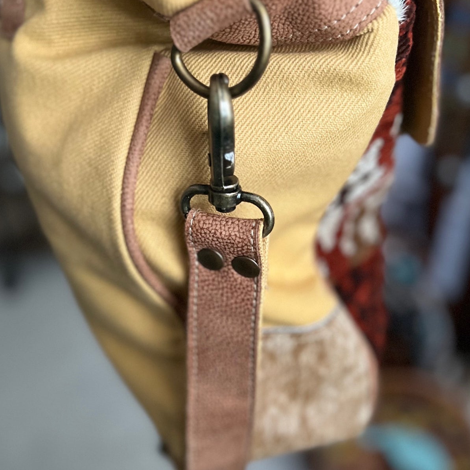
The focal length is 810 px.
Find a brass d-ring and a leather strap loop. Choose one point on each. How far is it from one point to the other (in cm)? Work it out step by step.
Brass d-ring: at (252, 73), depth: about 37.6 cm
Leather strap loop: at (221, 345), depth: about 47.5 cm
Offset in the image plane: about 13.8 cm
Depth offset = 47.5 - 37.6 = 9.9 cm
Straight-line distance = sqrt(offset in the image plane^2 + depth offset^2) = sqrt(13.8^2 + 9.9^2) = 17.0 cm
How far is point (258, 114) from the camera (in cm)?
41.9
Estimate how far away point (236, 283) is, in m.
0.45
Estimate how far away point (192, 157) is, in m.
0.43
